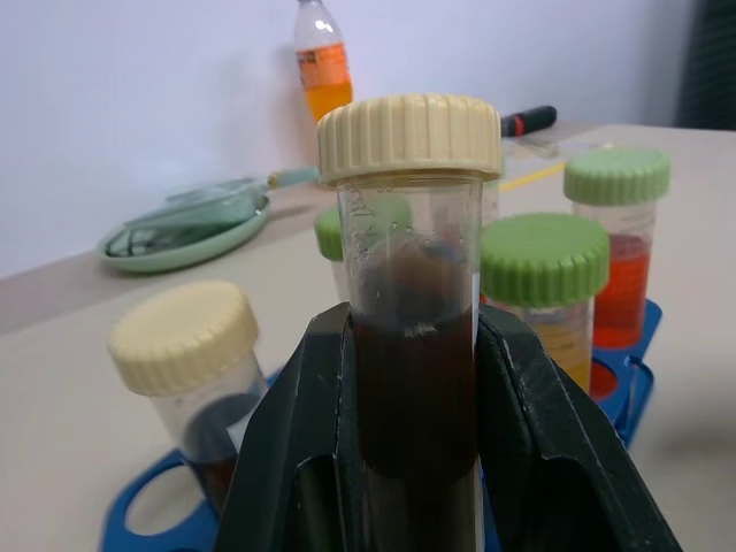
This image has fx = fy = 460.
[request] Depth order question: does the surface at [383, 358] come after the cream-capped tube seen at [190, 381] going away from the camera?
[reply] Nope
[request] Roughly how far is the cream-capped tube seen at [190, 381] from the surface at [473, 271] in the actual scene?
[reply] ~7.7 centimetres
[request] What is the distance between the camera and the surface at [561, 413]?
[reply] ~6.2 centimetres
